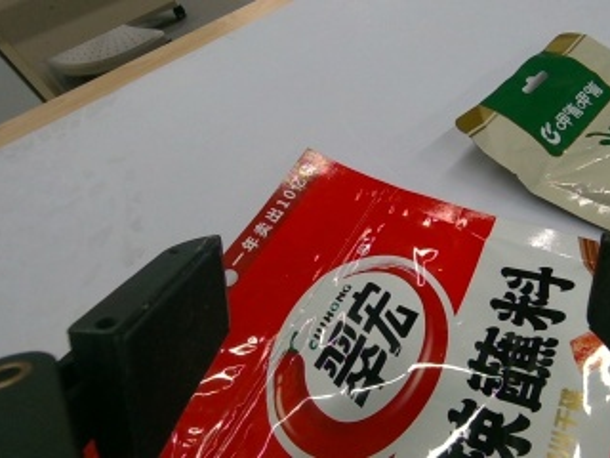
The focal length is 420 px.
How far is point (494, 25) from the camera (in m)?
0.297
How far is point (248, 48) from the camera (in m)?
0.335
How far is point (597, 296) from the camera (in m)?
0.094
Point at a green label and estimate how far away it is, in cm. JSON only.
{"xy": [553, 96], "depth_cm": 22.2}
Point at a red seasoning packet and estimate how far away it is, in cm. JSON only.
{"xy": [410, 348], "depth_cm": 15.4}
